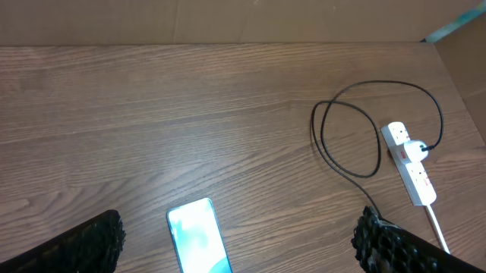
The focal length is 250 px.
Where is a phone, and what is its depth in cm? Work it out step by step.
Pixel: (191, 218)
Edges: (176, 247), (220, 234)
Size in pixels = √((220 − 176)² + (247 − 234)²) = 46 px
Real size ≈ 7.3 cm
Depth = focal length × real size / size in pixels = 250 × 7.3 / 46 = 39.7 cm
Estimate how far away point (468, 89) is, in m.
0.804
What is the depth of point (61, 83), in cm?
41.4
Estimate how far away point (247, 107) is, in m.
0.521
